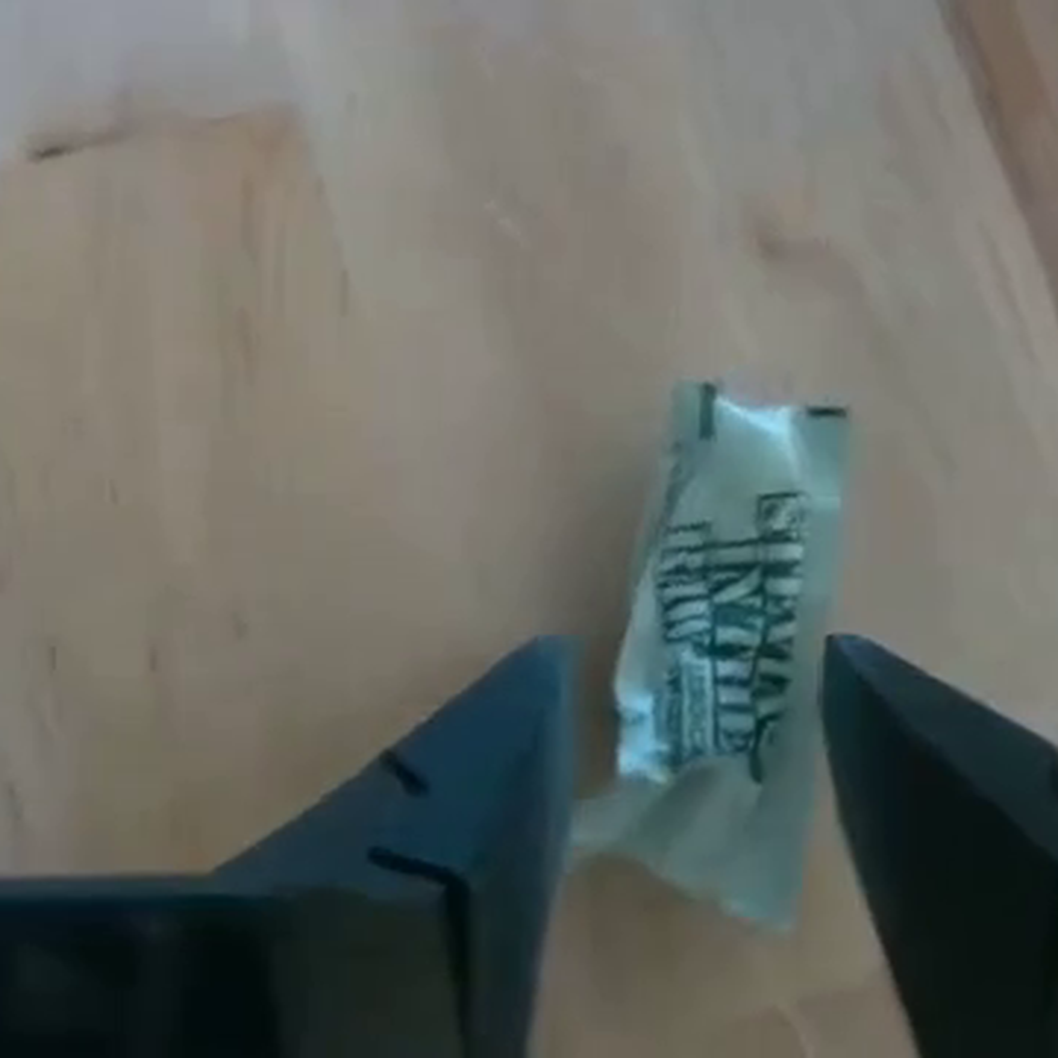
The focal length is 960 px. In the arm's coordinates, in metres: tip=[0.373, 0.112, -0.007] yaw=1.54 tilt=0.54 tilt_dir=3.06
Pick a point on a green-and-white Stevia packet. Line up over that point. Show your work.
Green-and-white Stevia packet: at (706, 806)
Going straight down, the gripper lands at: (719, 690)
Error right in the image: about -0.002 m
Error up in the image: about -0.013 m
Image right, in the arm's axes = (cos(yaw), sin(yaw)) = (cos(1.54), sin(1.54)) = (0.031, 1.000)
Image up, in the arm's axes = (-sin(yaw), cos(yaw)) = (-1.000, 0.031)
Move = error right * image right + error up * image up = -0.002 * (0.031, 1.000) + (-0.013) * (-1.000, 0.031) = (0.013, -0.002) m
New position = tip + move = (0.373, 0.112) + (0.013, -0.002) = (0.386, 0.110) m
Distance to move = sqrt(0.013^2 + (-0.002)^2) = 0.013 m
Lined up before the move (within 0.02 m)? 0.013 < 0.02, so yes
